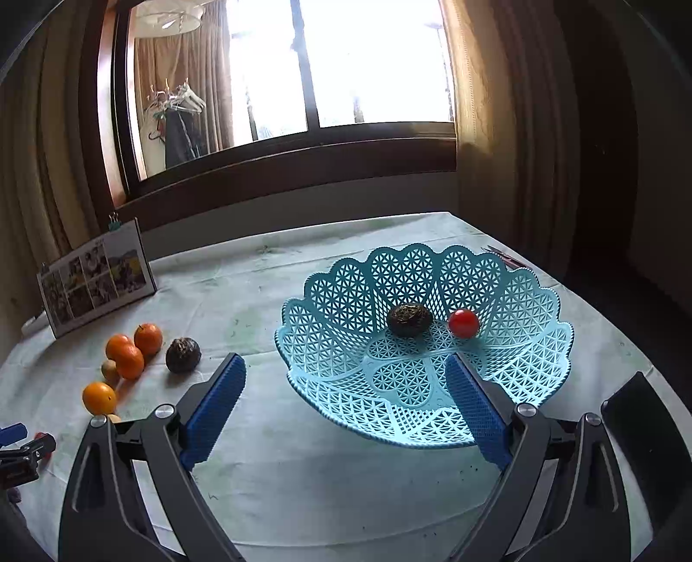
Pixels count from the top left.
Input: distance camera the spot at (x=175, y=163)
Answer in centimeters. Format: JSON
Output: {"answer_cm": 136.4}
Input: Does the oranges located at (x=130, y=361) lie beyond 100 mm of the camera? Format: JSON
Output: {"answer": true}
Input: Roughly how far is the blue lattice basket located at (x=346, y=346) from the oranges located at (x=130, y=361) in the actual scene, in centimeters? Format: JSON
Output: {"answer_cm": 23.1}
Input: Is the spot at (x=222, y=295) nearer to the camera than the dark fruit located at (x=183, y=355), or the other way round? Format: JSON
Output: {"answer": "dark fruit located at (x=183, y=355)"}
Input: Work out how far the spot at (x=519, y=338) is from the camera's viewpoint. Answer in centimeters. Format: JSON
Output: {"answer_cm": 17.8}
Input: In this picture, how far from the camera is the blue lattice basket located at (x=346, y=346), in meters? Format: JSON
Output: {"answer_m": 0.223}
